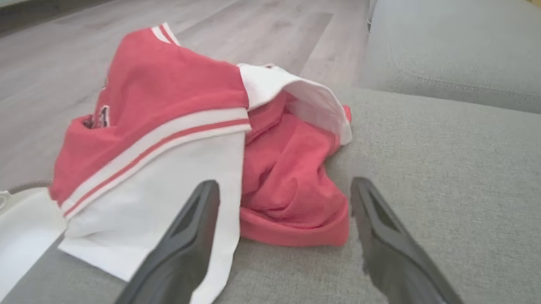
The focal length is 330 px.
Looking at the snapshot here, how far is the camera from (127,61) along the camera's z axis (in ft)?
0.824

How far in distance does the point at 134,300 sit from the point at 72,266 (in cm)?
19.8

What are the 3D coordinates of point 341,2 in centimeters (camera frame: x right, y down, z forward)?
(56.8, -119.9, 264.5)

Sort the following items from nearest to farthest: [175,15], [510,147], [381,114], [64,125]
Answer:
1. [510,147]
2. [381,114]
3. [64,125]
4. [175,15]

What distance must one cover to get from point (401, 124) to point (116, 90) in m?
0.278

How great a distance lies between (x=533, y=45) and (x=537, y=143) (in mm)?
454

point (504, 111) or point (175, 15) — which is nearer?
point (504, 111)

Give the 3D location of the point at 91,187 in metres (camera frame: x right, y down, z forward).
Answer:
(-0.127, 0.026, 0.238)

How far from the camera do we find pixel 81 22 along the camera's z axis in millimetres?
1922

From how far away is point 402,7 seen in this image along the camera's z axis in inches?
37.54

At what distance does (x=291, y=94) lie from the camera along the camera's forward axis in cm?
24.7

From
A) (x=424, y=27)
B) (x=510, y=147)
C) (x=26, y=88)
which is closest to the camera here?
(x=510, y=147)

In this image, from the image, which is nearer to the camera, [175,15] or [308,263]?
[308,263]

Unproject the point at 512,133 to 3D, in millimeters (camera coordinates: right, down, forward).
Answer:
(261, -21, 342)

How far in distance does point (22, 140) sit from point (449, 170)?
1.107 metres

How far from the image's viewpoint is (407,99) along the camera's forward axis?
1.388 ft

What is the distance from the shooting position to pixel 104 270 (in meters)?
0.217

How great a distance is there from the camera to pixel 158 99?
0.221m

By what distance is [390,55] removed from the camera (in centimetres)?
67.5

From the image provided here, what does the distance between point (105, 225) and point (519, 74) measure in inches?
26.51

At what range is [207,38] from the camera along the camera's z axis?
69.28 inches

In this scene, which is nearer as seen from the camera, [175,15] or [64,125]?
[64,125]

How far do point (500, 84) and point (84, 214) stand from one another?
0.638 metres
